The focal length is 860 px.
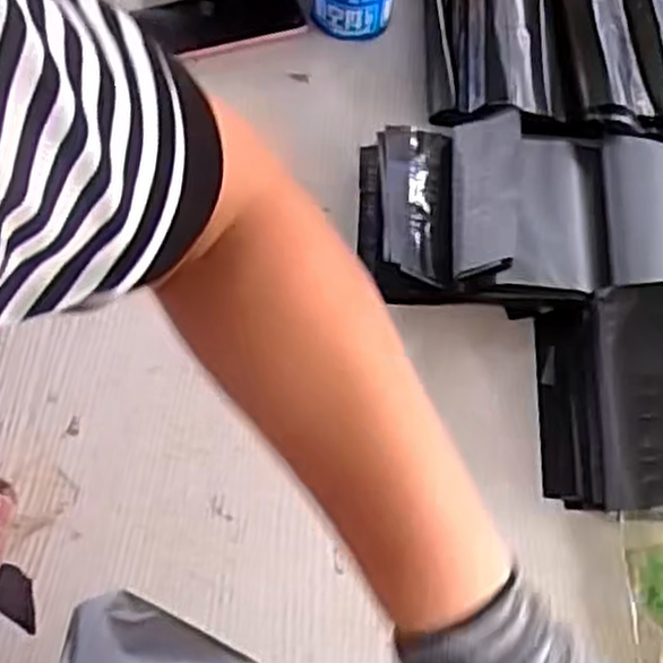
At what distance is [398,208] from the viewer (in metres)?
0.694

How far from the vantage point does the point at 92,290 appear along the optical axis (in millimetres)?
330

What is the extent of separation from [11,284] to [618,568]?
43.1 cm

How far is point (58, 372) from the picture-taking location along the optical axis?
0.638 metres

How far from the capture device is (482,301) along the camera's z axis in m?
0.669

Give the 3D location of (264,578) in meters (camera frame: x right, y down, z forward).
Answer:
(-0.041, 0.154, 0.571)

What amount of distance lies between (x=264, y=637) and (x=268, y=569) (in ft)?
0.130

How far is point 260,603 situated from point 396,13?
564mm

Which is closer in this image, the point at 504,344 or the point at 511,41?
the point at 504,344

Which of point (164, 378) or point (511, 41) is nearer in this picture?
point (164, 378)

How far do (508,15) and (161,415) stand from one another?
49.7 cm

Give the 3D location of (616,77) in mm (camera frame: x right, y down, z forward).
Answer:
(256, -227, 735)

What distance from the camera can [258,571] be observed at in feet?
1.882

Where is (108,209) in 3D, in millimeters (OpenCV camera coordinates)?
(-80, -44, 310)

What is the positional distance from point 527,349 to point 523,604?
11.03 inches

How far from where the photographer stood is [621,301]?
2.006 feet

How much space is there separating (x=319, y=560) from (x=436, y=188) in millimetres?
319

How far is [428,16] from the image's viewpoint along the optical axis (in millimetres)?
839

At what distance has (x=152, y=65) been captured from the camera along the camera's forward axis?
0.329 meters

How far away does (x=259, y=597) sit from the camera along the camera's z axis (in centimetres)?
56.6
